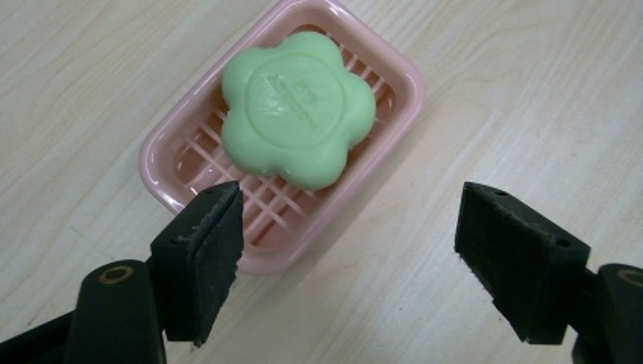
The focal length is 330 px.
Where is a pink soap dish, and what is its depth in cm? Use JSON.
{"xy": [266, 210], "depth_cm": 15.8}
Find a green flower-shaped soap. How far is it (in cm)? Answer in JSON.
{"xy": [297, 108], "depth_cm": 12.7}
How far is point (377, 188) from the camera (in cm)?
17.8
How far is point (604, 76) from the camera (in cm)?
19.3
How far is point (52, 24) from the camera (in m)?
0.178
